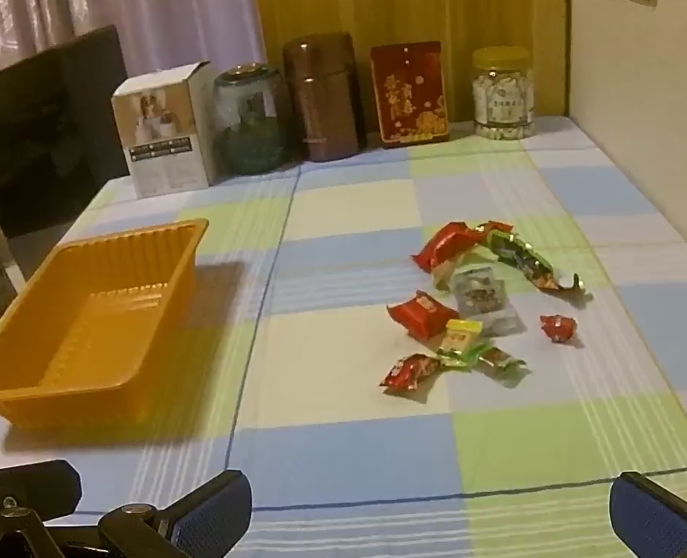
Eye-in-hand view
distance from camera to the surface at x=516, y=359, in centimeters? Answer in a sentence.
The z-distance from the camera to the surface at x=516, y=359 is 41.3 centimetres.

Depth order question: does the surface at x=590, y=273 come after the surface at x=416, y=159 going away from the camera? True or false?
False.

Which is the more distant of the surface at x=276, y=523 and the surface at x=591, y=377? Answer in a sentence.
Seen from the camera, of the surface at x=276, y=523 and the surface at x=591, y=377 the further one is the surface at x=591, y=377.

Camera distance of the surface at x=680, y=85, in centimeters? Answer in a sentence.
Measured from the camera, the surface at x=680, y=85 is 50.5 centimetres away.

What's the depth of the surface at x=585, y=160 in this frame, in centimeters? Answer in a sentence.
In camera coordinates, the surface at x=585, y=160 has a depth of 74.3 centimetres.

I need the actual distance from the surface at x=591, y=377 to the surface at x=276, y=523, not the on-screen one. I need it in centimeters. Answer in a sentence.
Taking depth into account, the surface at x=591, y=377 and the surface at x=276, y=523 are 26.4 centimetres apart.

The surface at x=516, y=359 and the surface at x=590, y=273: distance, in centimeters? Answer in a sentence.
The straight-line distance between the surface at x=516, y=359 and the surface at x=590, y=273 is 16.5 centimetres.

